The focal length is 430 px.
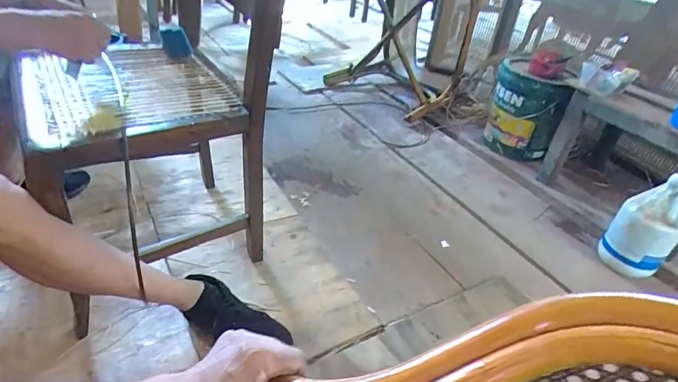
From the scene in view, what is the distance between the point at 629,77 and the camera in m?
1.379

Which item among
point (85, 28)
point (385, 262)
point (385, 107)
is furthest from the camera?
point (385, 107)

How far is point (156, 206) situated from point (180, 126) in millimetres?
557

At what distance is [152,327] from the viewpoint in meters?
0.940

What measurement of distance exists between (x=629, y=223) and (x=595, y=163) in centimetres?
66.2

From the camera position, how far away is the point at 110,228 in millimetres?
1222

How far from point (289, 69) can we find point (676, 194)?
212.3cm

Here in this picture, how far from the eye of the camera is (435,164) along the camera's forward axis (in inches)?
68.61

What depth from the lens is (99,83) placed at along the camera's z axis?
0.891m

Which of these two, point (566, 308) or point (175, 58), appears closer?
point (566, 308)

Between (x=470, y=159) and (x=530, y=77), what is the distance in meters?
0.379

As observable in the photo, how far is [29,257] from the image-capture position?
0.665 meters

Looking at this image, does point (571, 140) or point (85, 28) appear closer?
point (85, 28)

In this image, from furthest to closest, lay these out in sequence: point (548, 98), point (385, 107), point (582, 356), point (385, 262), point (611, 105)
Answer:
point (385, 107) > point (548, 98) > point (611, 105) > point (385, 262) > point (582, 356)

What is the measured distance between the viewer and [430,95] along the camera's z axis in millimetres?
2235

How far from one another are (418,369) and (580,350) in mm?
115

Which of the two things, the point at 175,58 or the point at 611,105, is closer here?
the point at 175,58

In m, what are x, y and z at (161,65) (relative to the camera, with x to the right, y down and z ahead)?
(-0.423, -0.298, 1.026)

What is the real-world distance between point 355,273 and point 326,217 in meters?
0.228

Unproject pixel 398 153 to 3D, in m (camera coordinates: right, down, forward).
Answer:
(0.238, -0.151, 1.738)

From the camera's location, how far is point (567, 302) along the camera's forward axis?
1.040 feet

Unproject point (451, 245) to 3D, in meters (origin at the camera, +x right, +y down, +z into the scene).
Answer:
(0.336, 0.164, 1.290)

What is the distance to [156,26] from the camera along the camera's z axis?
2.370 meters
